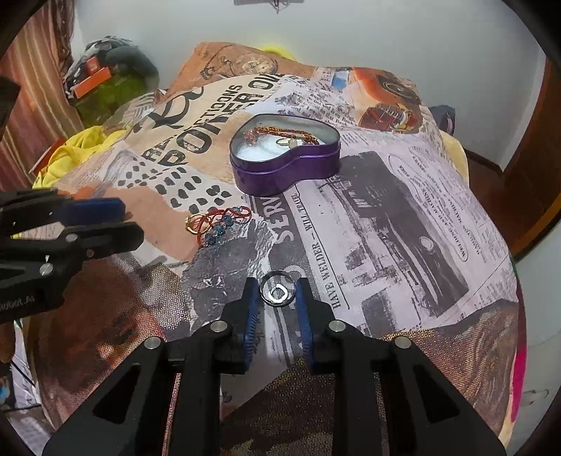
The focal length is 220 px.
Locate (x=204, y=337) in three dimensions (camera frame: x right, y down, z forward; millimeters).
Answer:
(-25, 38, 69)

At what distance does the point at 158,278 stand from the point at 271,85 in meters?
0.33

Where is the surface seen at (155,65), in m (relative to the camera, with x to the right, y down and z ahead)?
(-0.881, -1.249, 1.086)

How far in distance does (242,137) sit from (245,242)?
10.8 cm

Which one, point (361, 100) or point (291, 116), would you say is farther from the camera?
point (361, 100)

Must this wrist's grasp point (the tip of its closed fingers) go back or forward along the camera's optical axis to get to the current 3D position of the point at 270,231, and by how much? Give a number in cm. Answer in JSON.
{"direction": "forward", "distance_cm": 2.0}

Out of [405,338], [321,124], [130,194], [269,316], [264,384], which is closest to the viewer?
[405,338]

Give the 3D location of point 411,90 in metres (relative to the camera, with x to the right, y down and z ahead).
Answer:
(0.417, -0.425, 0.450)

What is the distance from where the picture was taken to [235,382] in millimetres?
88

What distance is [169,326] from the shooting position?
0.11 m

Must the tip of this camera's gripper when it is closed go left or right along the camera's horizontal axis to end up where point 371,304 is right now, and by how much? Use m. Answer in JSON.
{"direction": "right", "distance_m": 0.055}

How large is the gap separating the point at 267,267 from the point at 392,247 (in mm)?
86

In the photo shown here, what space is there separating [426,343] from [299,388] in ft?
0.25

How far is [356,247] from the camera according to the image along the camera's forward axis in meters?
0.13

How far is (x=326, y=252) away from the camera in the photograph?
13.5 centimetres

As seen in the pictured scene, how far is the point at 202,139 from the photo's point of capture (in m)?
0.22

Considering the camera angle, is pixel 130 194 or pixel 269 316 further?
pixel 130 194

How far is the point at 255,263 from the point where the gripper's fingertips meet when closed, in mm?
21

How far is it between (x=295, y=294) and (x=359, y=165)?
0.14m

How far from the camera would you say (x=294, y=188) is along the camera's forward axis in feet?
0.59

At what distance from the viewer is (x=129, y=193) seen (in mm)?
157

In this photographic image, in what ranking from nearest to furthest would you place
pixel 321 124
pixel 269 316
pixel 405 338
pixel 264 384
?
pixel 405 338, pixel 264 384, pixel 269 316, pixel 321 124

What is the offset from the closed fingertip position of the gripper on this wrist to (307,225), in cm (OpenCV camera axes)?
(2.3, -4.1, 2.0)

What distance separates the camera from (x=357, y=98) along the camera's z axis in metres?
0.41

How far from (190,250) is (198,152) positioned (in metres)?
0.13

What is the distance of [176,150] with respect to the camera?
0.705ft

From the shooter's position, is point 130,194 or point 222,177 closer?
point 130,194
